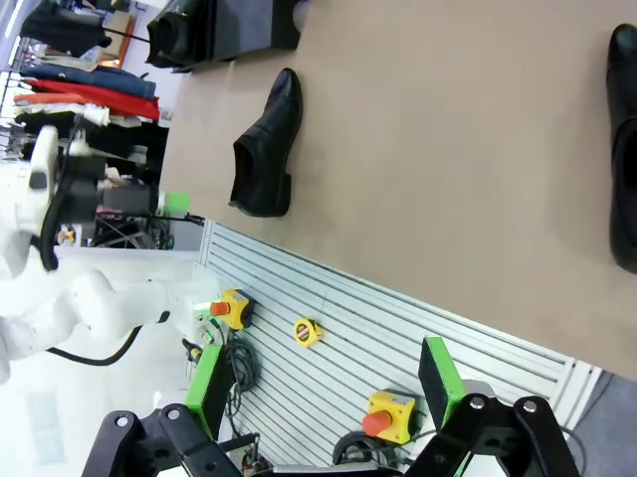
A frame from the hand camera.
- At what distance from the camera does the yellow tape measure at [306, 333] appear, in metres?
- 0.751 m.
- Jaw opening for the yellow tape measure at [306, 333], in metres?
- 0.064 m.
